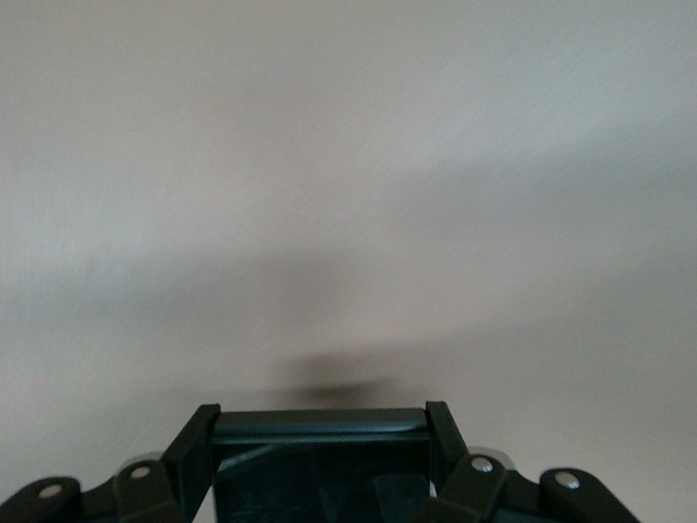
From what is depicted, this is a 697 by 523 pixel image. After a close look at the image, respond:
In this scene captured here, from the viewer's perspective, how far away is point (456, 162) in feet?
0.58

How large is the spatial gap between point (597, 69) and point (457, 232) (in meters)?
0.09

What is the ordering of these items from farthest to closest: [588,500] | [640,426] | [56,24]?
[640,426] > [56,24] > [588,500]

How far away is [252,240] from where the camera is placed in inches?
7.09

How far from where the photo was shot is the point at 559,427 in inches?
7.52

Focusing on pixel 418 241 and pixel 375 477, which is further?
pixel 418 241

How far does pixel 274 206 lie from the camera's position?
0.585ft

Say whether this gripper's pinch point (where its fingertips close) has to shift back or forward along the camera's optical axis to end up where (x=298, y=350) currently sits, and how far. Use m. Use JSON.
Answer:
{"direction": "forward", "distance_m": 0.022}

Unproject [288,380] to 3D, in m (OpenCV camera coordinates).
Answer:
(-0.028, 0.052, 0.188)

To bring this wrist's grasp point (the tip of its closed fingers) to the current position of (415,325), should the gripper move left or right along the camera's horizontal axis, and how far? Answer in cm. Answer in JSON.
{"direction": "right", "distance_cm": 3.9}

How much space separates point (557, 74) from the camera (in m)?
0.17

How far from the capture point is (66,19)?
0.17 meters

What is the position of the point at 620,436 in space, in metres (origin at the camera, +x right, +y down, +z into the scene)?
(0.124, 0.080, 0.192)

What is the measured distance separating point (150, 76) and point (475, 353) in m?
0.18

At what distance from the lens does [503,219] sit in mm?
180

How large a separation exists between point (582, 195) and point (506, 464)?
0.12 metres

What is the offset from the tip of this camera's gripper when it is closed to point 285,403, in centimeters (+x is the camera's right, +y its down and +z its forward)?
(-1.8, 0.3, 2.5)

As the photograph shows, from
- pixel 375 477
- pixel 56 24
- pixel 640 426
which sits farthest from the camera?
pixel 640 426

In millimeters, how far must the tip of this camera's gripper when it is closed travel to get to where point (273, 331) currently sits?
43

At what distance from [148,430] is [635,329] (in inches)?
8.79

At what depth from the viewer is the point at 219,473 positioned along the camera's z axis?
0.14 m

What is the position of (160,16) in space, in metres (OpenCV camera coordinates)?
(-0.077, -0.100, 0.169)

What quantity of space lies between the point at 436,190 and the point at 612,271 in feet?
0.28

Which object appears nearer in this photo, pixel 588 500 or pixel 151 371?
pixel 588 500

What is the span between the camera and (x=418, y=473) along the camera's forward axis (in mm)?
135

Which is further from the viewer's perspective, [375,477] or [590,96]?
[590,96]

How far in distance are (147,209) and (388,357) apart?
4.79 inches
